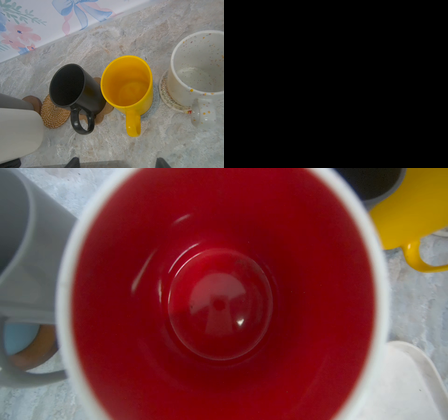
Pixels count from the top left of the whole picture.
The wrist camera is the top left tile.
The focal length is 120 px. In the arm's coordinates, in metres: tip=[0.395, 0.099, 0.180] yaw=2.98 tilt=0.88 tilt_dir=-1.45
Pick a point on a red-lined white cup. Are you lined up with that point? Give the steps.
Red-lined white cup: at (12, 133)
Spot straight below the gripper: (141, 152)
Gap right in the image ≈ -0.178 m
Gap up in the image ≈ 0.031 m
Image right, in the arm's axes = (cos(yaw), sin(yaw)) = (cos(2.98), sin(2.98)) = (-0.987, 0.161)
Image up, in the arm's axes = (-sin(yaw), cos(yaw)) = (-0.161, -0.987)
Move = gap right × image right + gap up × image up = -0.178 × (-0.987, 0.161) + 0.031 × (-0.161, -0.987) = (0.171, -0.059) m
New position = tip + move = (0.395, 0.099) + (0.171, -0.059) = (0.566, 0.040) m
Distance to move = √(0.171² + (-0.059)²) = 0.181 m
Lined up (within 0.02 m)? 0.181 ≥ 0.02, so no
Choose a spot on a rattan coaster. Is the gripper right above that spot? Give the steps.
Rattan coaster: at (54, 113)
Spot straight below the gripper: (141, 152)
Gap right in the image ≈ -0.234 m
Gap up in the image ≈ 0.094 m
Image right, in the arm's axes = (cos(yaw), sin(yaw)) = (cos(2.98), sin(2.98)) = (-0.987, 0.161)
Image up, in the arm's axes = (-sin(yaw), cos(yaw)) = (-0.161, -0.987)
Move = gap right × image right + gap up × image up = -0.234 × (-0.987, 0.161) + 0.094 × (-0.161, -0.987) = (0.216, -0.130) m
New position = tip + move = (0.395, 0.099) + (0.216, -0.130) = (0.611, -0.031) m
Distance to move = √(0.216² + (-0.130)²) = 0.252 m
Lined up (within 0.02 m)? 0.252 ≥ 0.02, so no
